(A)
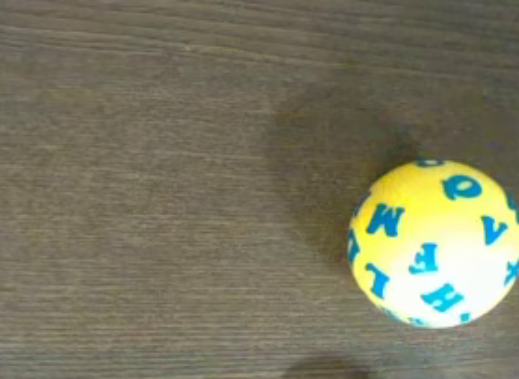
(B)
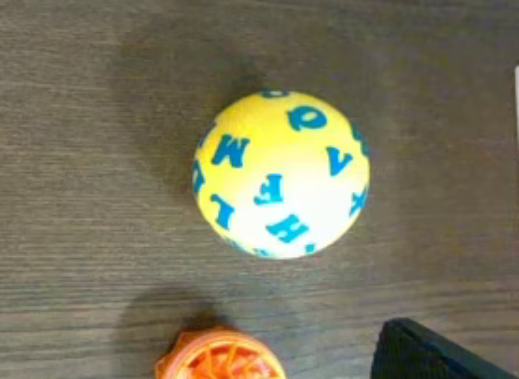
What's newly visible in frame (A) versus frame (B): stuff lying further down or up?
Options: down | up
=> up
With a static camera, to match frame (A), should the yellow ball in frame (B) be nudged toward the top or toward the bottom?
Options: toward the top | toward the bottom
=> toward the bottom
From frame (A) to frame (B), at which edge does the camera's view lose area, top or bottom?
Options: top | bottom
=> top
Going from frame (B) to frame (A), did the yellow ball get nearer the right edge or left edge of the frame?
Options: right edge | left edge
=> right edge
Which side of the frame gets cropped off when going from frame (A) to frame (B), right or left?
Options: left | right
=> left
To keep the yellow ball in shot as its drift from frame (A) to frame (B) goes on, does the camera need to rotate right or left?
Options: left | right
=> left
